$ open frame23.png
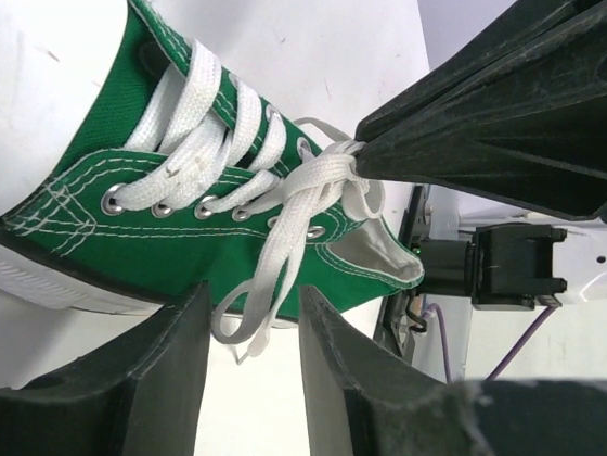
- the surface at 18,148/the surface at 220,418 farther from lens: surface at 220,418
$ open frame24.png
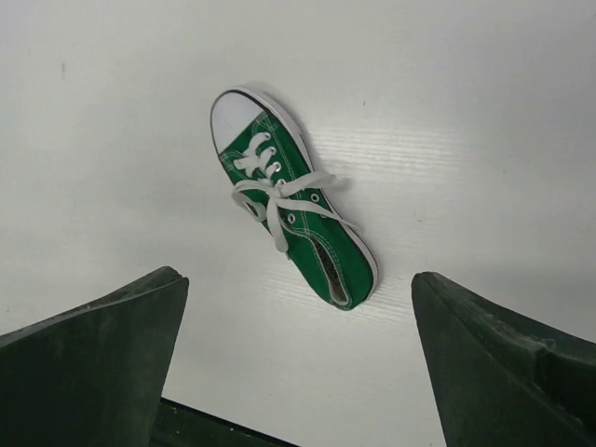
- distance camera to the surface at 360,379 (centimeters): 41.8
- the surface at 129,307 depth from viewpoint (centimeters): 10.1
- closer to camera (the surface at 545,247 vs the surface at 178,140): surface at 545,247
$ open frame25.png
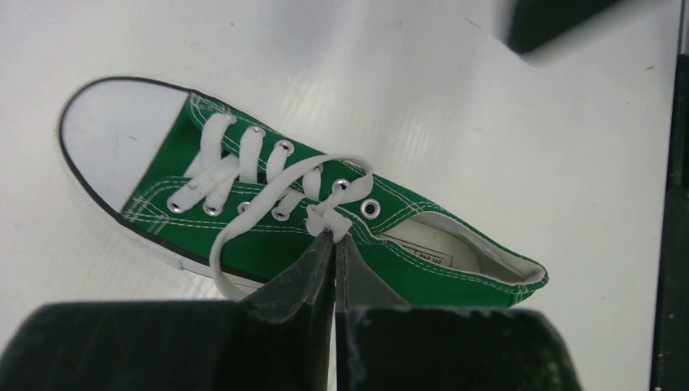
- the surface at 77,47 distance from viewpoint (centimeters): 21.0
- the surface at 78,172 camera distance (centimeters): 16.9
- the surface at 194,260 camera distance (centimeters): 18.2
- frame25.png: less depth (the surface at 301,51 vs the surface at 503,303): surface at 503,303
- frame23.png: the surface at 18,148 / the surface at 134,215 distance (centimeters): 3.8
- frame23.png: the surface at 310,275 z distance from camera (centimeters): 20.1
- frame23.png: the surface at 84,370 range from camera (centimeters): 7.6
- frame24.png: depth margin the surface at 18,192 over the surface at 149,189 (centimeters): 10.7
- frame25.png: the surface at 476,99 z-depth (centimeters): 27.5
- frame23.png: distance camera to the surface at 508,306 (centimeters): 45.7
